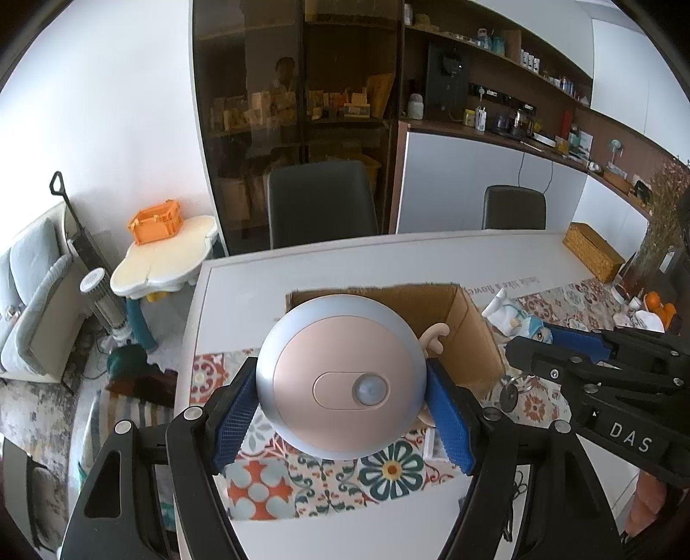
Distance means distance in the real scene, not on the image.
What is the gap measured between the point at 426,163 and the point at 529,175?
672mm

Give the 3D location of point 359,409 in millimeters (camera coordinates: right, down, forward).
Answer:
(6, 39, 83)

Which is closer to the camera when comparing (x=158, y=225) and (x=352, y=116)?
(x=352, y=116)

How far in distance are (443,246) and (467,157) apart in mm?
664

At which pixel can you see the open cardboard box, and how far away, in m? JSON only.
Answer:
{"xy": [470, 340], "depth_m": 0.316}

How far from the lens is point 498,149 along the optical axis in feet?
3.240

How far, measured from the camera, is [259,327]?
18.67 inches

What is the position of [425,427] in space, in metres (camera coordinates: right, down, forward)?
(0.119, 0.194, 0.333)

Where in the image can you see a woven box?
(593, 252)

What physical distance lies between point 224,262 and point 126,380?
38.4 centimetres

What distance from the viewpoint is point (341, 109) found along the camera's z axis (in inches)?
38.49

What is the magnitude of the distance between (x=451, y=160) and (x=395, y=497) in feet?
3.972

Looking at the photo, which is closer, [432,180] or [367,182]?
[367,182]

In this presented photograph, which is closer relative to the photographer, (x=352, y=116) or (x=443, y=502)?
(x=443, y=502)

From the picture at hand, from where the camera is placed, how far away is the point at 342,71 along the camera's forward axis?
0.924 meters

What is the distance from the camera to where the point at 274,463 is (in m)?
0.299

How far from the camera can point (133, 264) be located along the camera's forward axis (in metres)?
1.036

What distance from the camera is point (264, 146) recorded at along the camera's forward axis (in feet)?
3.290

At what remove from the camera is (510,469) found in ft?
0.149
